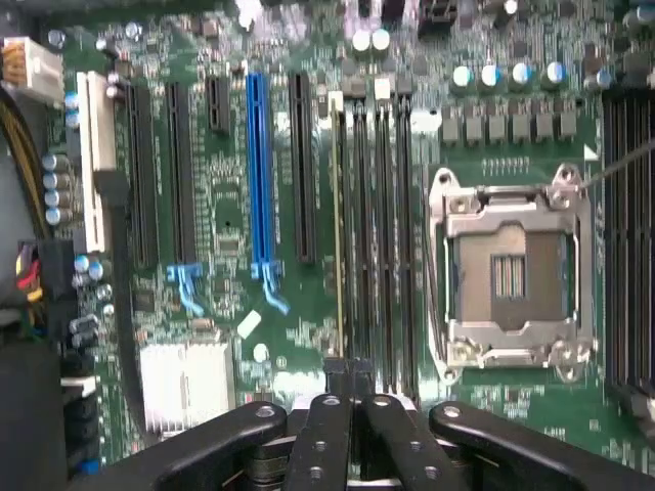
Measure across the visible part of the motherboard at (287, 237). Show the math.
Real size ≈ 27.1 cm
Edge pixels: (62, 237), (604, 237)
Size in the image = 604 - 62 = 542 px
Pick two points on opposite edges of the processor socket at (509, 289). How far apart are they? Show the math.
Real size ≈ 8.4 cm
Edge pixels: (508, 186), (511, 365)
Size in the image = sqrt((511 - 508)^2 + (365 - 186)^2) = 179 px
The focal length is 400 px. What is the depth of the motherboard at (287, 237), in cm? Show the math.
Depth = focal length * real size / size in the image = 400 * 27.1 / 542 = 20.0 cm
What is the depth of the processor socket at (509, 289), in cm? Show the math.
Depth = focal length * real size / size in the image = 400 * 8.4 / 179 = 18.8 cm
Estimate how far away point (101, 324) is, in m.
0.213
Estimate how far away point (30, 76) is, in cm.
18.6
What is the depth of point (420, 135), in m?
0.193
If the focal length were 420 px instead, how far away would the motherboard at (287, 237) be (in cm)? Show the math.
Depth = focal length * real size / size in the image = 420 * 27.1 / 542 = 21.0 cm
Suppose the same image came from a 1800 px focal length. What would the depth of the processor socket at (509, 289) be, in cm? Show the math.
Depth = focal length * real size / size in the image = 1800 * 8.4 / 179 = 84.5 cm
